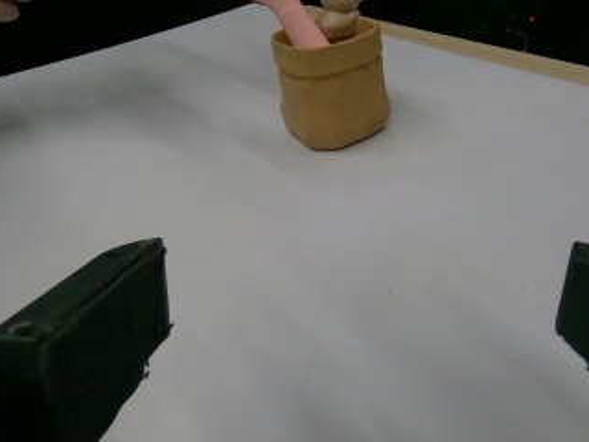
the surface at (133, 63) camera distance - 51.7cm
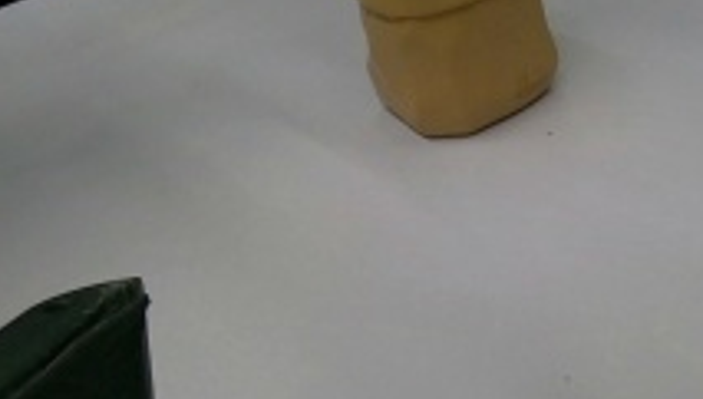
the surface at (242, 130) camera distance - 36.5cm
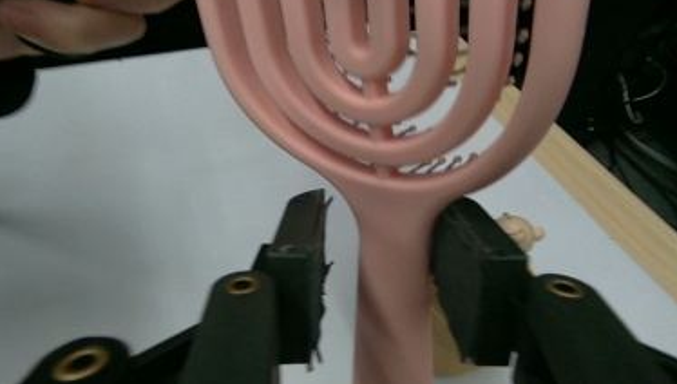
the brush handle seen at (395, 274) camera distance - 8.6cm
